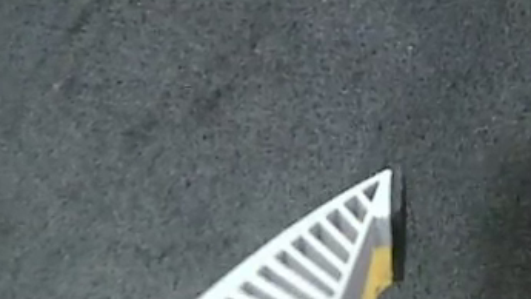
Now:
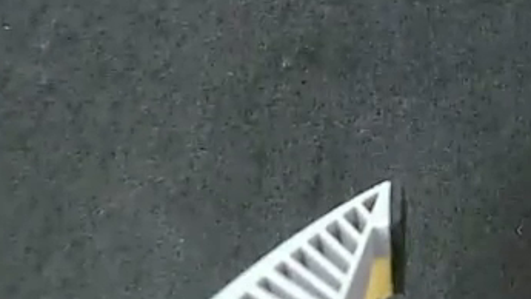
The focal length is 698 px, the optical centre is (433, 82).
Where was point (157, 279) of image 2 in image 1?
[378, 83]
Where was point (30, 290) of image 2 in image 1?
[243, 65]
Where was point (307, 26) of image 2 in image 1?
out of view
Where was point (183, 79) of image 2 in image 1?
out of view
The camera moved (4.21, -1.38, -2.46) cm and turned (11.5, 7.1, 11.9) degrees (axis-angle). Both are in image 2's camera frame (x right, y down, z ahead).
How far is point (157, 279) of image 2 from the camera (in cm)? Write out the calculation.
Match in image 1: (378, 83)
Lens distortion: small
Without the rotation = (378, 83) rotated by (-11.5, -7.1, -11.9) degrees = (304, 247)
Shift in x = 304 - 157 = 147 px
Pixels from centre = 304 - 433 = -129 px
Depth = (focal length × move right - pixels from centre × move ahead) / shift = (698 × 4.21 - (-129) × (-2.46)) / 147 = (2938.58 - 317.34) / 147 = 2621.24 / 147 = 17.8 cm
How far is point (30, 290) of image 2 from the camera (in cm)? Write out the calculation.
Match in image 1: (243, 65)
Lens distortion: small
Without the rotation = (243, 65) rotated by (-11.5, -7.1, -11.9) degrees = (157, 260)
Shift in x = 157 - 30 = 127 px
Pixels from centre = 157 - 433 = -276 px
Depth = (focal length × move right - pixels from centre × move ahead) / shift = (698 × 4.21 - (-276) × (-2.46)) / 127 = (2938.58 - 678.96) / 127 = 2259.62 / 127 = 17.8 cm
